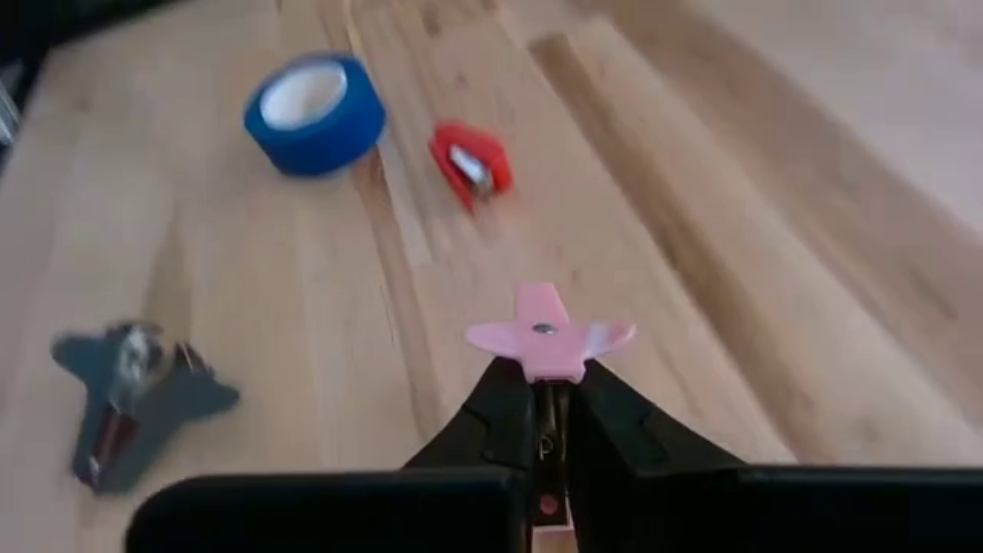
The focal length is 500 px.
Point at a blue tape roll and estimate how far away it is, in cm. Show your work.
Pixel: (315, 112)
Endpoints: (259, 143), (372, 87)
Apparent size = √((372 - 259)² + (143 - 87)²) = 126 px
Real size ≈ 5.9 cm
Depth = focal length · real size / apparent size = 500 · 5.9 / 126 = 23.4 cm
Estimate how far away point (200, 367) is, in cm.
16.7
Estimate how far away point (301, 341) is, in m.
0.189
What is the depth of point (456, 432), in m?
0.066
